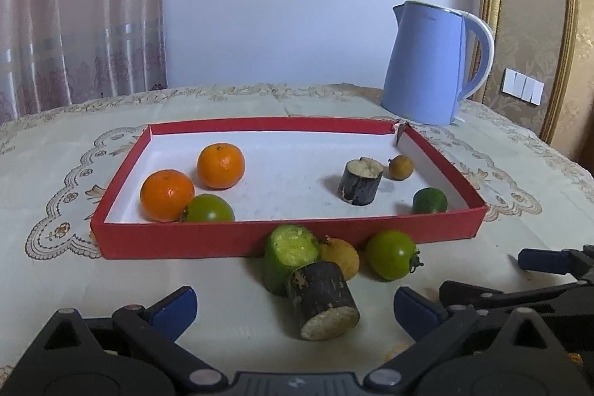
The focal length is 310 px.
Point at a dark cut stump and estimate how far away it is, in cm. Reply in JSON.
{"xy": [323, 304], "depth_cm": 14.8}
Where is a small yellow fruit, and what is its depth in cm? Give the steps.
Pixel: (342, 257)
Edge pixels: (322, 240), (358, 270)
Apparent size = √((358 − 322)² + (270 − 240)²) = 47 px
Physical size ≈ 3.1 cm
Distance = focal length × physical size ÷ apparent size = 310 × 3.1 ÷ 47 = 20.4 cm
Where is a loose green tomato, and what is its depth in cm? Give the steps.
Pixel: (391, 255)
Edge pixels: (369, 268), (413, 241)
Apparent size = √((413 − 369)² + (268 − 241)²) = 52 px
Physical size ≈ 3.4 cm
Distance = focal length × physical size ÷ apparent size = 310 × 3.4 ÷ 52 = 20.3 cm
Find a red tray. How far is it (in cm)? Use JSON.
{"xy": [236, 238], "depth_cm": 19.4}
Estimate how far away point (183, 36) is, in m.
1.054
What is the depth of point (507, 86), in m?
0.798
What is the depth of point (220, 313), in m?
0.172
